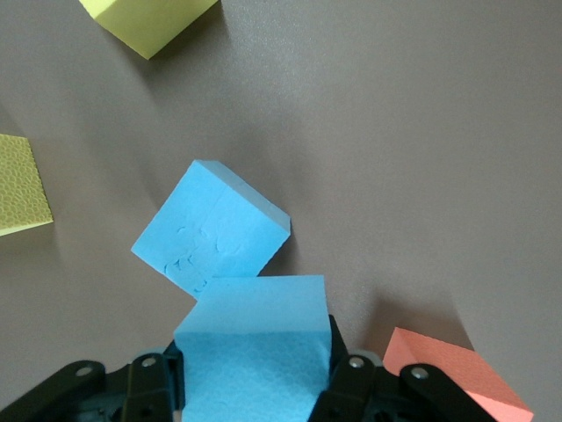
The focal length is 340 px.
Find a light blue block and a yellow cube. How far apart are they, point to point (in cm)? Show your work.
Light blue block: at (215, 229), depth ≈ 17.2 cm
Yellow cube: at (24, 206), depth ≈ 21.7 cm
Difference in the image plane ≈ 13.3 cm
Depth difference = 21.7 - 17.2 = 4.5 cm
Distance = √(difference in the image plane² + depth difference²) = √(13.3² + 4.5²) = 14.0 cm
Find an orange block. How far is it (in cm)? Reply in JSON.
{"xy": [410, 347], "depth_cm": 21.3}
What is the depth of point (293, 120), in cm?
22.3
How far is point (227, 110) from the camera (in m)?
0.224
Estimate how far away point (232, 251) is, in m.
0.173
